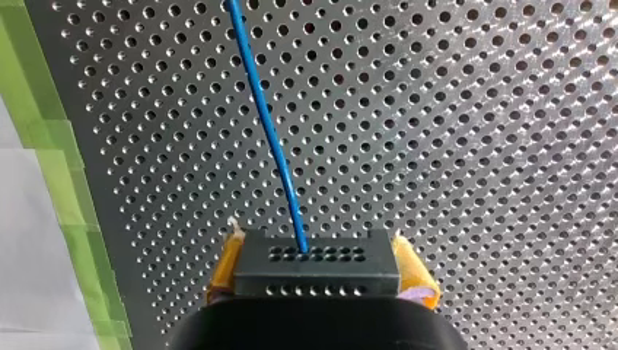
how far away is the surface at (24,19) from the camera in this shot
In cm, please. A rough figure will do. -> It's 34 centimetres away.
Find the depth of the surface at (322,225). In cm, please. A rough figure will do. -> Roughly 42 centimetres.
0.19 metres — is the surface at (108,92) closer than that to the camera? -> No
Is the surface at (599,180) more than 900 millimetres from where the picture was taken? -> No
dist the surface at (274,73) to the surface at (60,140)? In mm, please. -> I'd say 201 millimetres.
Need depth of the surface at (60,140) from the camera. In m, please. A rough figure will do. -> Estimated at 0.39 metres.
